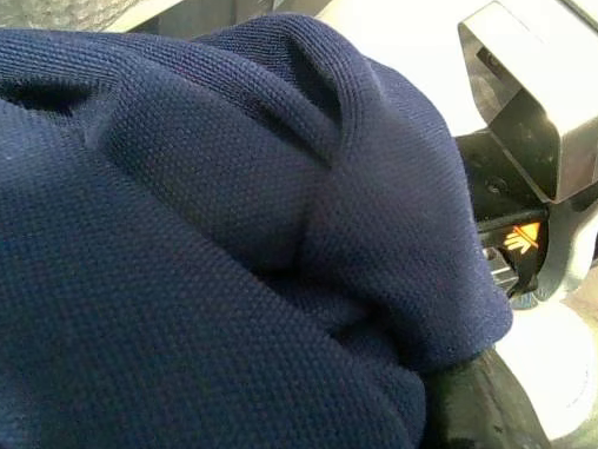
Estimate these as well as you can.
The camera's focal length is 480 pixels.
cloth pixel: x=205, y=239
